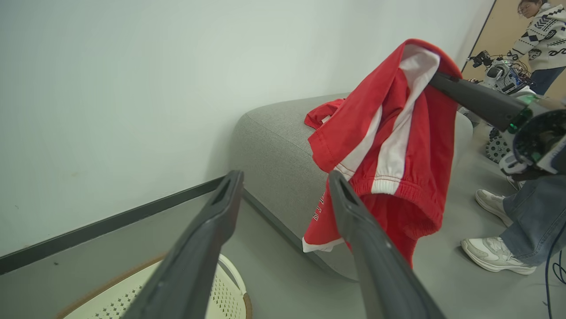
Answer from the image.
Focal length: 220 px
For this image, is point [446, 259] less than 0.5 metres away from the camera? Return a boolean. False
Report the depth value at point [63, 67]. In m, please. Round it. Around 0.38 metres
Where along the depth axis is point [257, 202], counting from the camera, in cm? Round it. Around 67 centimetres
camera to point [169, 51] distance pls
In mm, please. Around 493 millimetres
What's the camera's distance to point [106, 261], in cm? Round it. Around 54 centimetres
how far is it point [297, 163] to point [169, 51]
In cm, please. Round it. Around 40 centimetres
